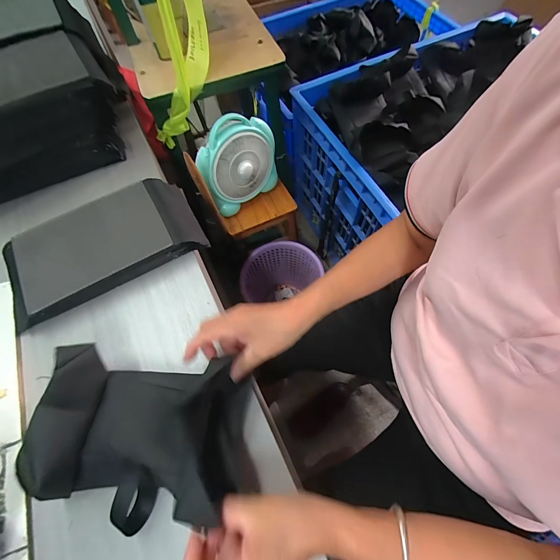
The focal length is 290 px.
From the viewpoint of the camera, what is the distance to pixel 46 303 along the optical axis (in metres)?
0.412

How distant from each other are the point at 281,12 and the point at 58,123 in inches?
47.05

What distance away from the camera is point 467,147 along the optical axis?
25.1 cm

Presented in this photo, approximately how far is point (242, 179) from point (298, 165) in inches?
13.99

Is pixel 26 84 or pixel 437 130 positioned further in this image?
pixel 437 130

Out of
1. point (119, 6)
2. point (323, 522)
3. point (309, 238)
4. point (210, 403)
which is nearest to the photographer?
point (323, 522)

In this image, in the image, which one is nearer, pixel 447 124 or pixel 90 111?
pixel 90 111

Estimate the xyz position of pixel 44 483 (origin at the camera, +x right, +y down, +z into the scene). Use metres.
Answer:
(-0.243, 0.209, 0.303)

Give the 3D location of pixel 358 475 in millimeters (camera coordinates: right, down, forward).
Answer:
(132, 330, 497)

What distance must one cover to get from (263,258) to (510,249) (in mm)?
858

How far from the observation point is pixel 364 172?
27.99 inches

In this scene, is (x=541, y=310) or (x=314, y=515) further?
(x=314, y=515)

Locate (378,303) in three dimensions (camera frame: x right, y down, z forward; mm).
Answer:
(164, 39, 489)

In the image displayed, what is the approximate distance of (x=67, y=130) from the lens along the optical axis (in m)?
0.485

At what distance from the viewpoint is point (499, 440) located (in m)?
0.233

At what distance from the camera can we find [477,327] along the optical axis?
9.65 inches

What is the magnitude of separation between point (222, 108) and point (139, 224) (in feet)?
3.242

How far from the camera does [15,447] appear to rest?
37.0 cm

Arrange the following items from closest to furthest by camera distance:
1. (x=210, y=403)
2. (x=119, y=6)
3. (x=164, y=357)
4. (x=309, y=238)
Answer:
(x=210, y=403) < (x=164, y=357) < (x=119, y=6) < (x=309, y=238)

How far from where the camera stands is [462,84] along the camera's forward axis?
0.795 m

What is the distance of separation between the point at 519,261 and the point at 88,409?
0.436 m

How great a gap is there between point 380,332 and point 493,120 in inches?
13.56

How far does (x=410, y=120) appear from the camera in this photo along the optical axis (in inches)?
30.18
